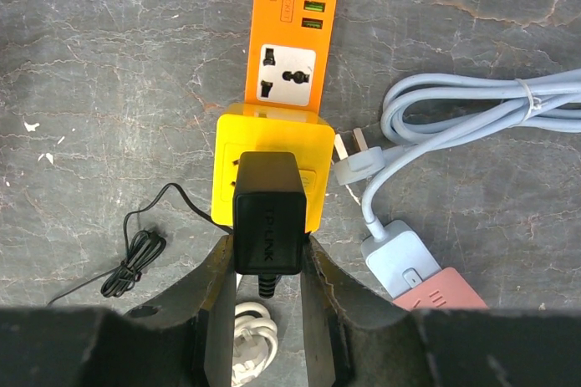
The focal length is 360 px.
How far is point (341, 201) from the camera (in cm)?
28.7
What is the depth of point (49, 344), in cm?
3.3
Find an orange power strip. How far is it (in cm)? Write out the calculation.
Position in the image: (292, 22)
Opposite edges: (250, 46), (327, 56)
Apparent size = sqrt((327 - 250)**2 + (56 - 46)**2) = 78 px
Actual size ~ 4.8 cm
Depth = focal length * actual size / apparent size = 360 * 4.8 / 78 = 22.2 cm
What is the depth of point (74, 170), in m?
0.276
